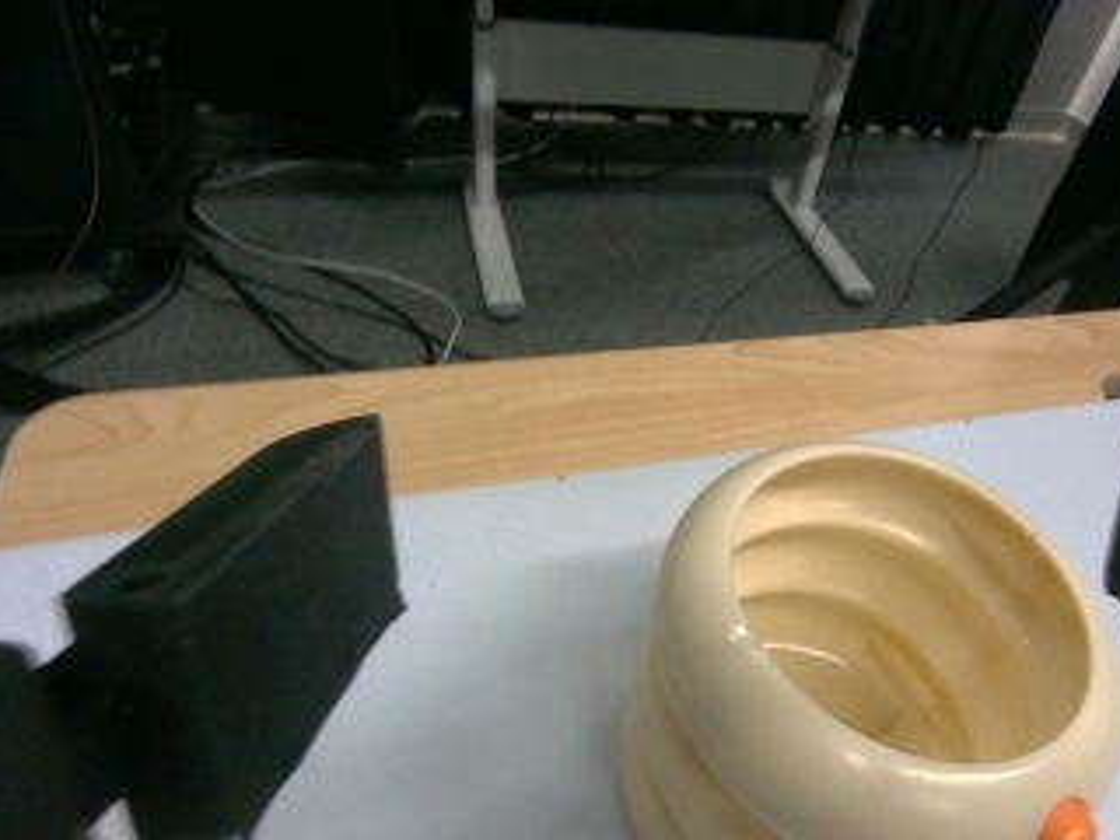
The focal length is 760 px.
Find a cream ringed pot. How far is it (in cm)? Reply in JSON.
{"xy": [876, 698], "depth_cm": 23.5}
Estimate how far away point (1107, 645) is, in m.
0.158
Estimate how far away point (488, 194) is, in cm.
158.8
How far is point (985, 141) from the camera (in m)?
2.515
